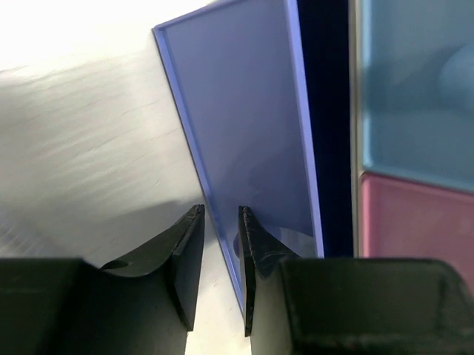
Which is closer to the gripper's fingertips, the light blue drawer @ x=417, y=49 or the pink drawer @ x=410, y=220?
The pink drawer.
